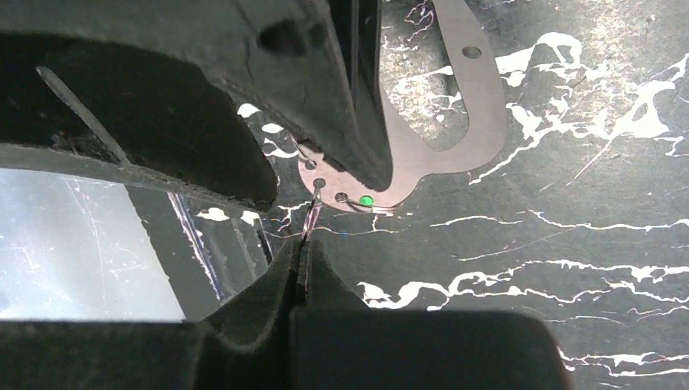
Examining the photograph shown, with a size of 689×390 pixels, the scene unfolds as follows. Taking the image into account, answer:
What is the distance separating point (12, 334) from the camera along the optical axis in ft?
0.102

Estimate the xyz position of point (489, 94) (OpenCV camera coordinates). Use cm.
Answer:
(7.6, -5.3, 23.3)

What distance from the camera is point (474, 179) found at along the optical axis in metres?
0.257

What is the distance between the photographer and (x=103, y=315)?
0.481 meters

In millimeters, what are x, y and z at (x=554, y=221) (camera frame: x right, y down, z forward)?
(120, 15, 252)

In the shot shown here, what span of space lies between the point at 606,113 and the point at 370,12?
167 millimetres

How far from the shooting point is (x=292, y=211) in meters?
0.314

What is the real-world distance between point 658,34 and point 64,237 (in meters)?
0.508

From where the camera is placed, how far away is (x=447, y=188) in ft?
0.869

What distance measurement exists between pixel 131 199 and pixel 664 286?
387 millimetres

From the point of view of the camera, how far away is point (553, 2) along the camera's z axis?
205 millimetres

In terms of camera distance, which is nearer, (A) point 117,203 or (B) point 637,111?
(B) point 637,111

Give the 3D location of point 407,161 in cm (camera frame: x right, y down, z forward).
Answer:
(3.8, -2.0, 26.7)

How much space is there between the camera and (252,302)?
0.286ft

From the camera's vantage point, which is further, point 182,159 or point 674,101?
point 674,101

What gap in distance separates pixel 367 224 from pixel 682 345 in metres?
0.197

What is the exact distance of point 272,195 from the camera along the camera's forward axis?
0.138 m

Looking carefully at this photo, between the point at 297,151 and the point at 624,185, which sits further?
the point at 297,151

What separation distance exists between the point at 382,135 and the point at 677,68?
169 mm

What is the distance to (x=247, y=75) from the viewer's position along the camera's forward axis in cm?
6.0

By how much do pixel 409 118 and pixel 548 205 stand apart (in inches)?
3.64

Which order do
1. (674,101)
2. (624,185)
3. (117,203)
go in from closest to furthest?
1. (674,101)
2. (624,185)
3. (117,203)

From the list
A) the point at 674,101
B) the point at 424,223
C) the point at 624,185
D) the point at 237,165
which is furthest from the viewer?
the point at 424,223
